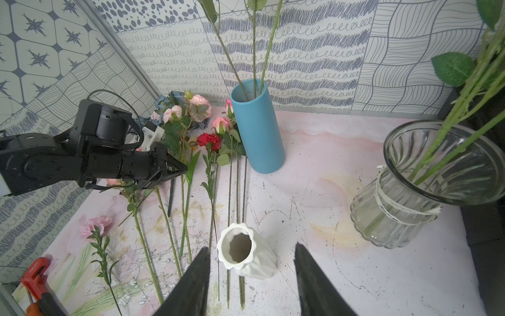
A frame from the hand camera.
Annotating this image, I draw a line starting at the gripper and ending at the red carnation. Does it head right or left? left
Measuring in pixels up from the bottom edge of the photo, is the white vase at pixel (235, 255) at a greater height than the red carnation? no
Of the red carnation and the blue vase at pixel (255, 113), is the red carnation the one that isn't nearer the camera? yes
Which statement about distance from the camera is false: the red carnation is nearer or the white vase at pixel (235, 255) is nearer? the red carnation is nearer
